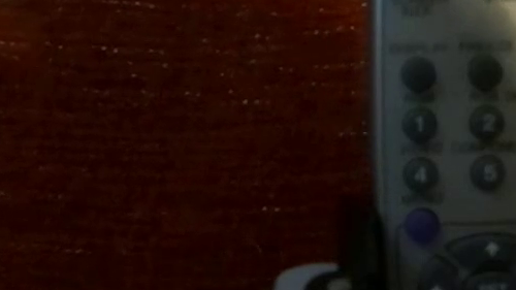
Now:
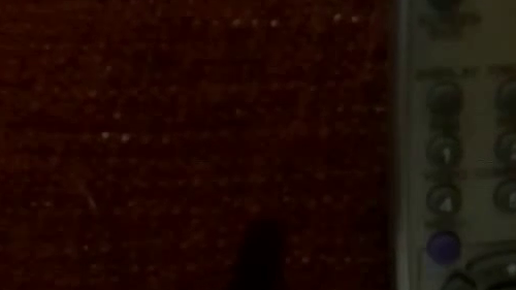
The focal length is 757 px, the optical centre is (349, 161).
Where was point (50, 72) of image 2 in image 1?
[232, 169]
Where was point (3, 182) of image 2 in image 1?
[205, 239]
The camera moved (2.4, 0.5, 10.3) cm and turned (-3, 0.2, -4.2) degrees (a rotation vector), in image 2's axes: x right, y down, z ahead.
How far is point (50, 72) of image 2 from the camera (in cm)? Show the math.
In image 1: (232, 169)
Lens distortion: small
Corrected for the turn = (232, 169) rotated by (3, -0.2, 4.2) degrees = (230, 121)
Disparity in x = 230 - 50 = 180 px
Pixels from centre = 230 - 349 = -119 px
Depth = (focal length * move right - pixels from centre * move ahead) / disparity = (757 * 2.4 - (-119) * 10.3) / 180 = (1816.8 - (-1225.7)) / 180 = 3042.5 / 180 = 16.9 cm
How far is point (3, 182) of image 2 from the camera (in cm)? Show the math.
In image 1: (205, 239)
Lens distortion: small
Corrected for the turn = (205, 239) rotated by (3, -0.2, 4.2) degrees = (199, 188)
Disparity in x = 199 - 3 = 196 px
Pixels from centre = 199 - 349 = -150 px
Depth = (focal length * move right - pixels from centre * move ahead) / disparity = (757 * 2.4 - (-150) * 10.3) / 196 = (1816.8 - (-1545)) / 196 = 3361.8 / 196 = 17.2 cm
